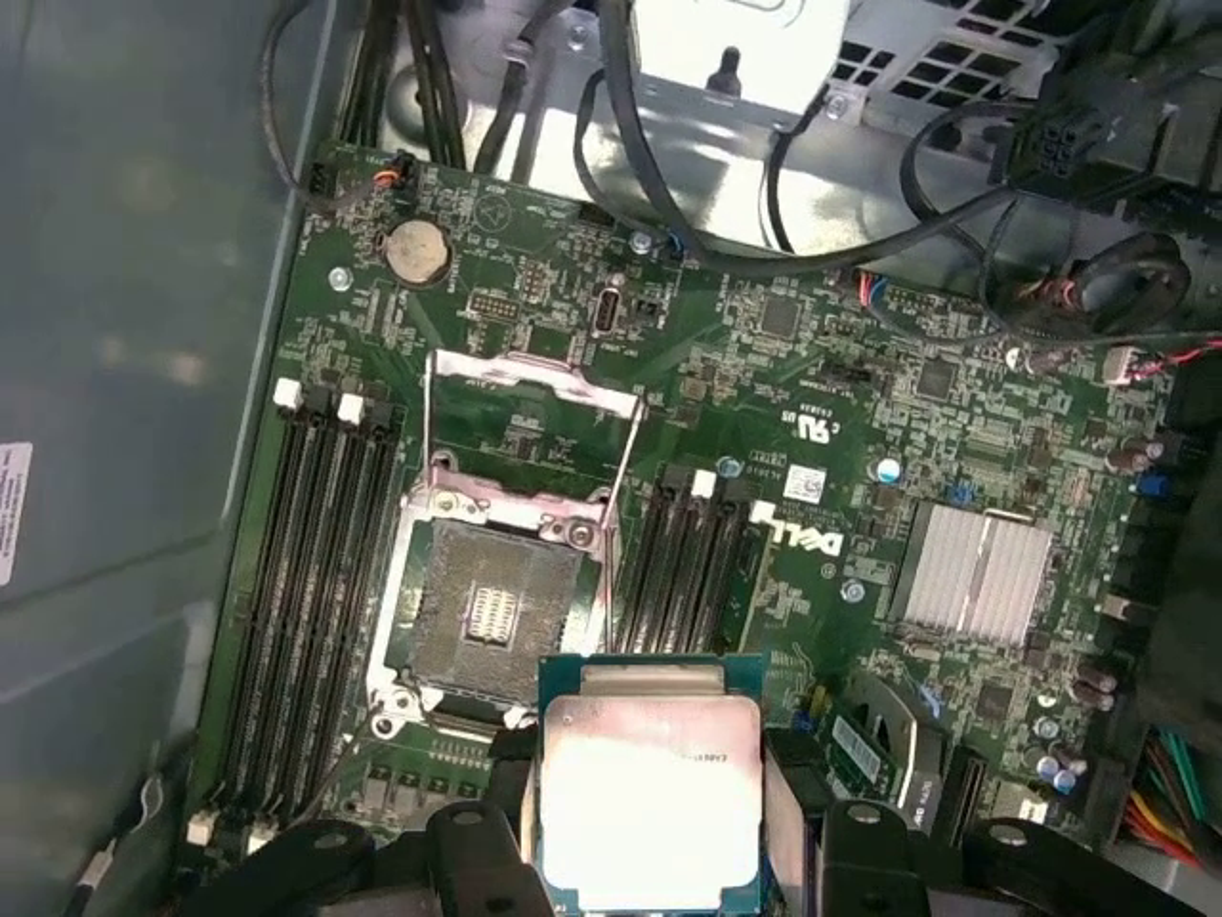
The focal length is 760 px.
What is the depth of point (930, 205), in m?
0.246
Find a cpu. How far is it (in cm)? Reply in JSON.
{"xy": [650, 805], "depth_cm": 14.2}
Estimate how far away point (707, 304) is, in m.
0.259
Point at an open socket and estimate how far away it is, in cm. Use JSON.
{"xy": [493, 619], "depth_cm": 26.1}
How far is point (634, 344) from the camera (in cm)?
25.9
